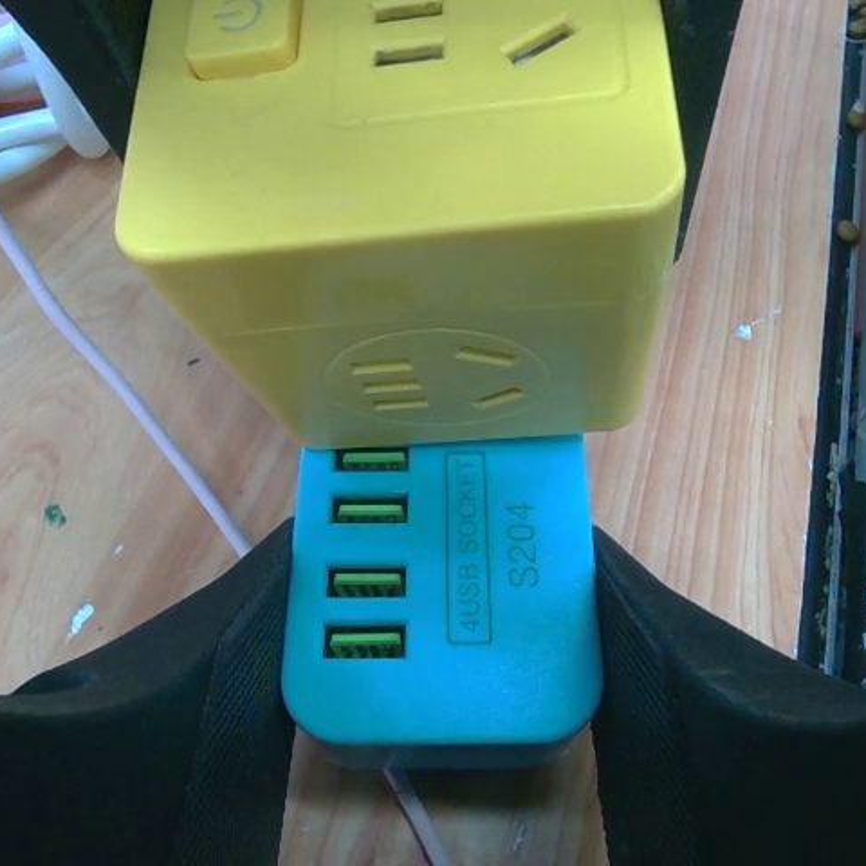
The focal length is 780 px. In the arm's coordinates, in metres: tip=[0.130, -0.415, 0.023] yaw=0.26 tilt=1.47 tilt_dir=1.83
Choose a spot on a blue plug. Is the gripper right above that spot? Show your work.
Blue plug: pixel (444, 639)
Where the gripper would land: (452, 537)
Offset right in the picture: about 0.000 m
Offset up in the picture: about -0.028 m
Picture right, in the arm's axes = (cos(yaw), sin(yaw)) = (cos(0.26), sin(0.26)) = (0.966, 0.257)
Picture up, in the arm's axes = (-sin(yaw), cos(yaw)) = (-0.257, 0.966)
Move = offset right * picture right + offset up * picture up = 0.000 * (0.966, 0.257) + (-0.028) * (-0.257, 0.966) = (0.007, -0.027) m
New position = tip + move = (0.130, -0.415) + (0.007, -0.027) = (0.137, -0.442) m
Distance to move = sqrt(0.007^2 + (-0.027)^2) = 0.028 m
Lined up (within 0.02 m)? 0.028 >= 0.02, so no
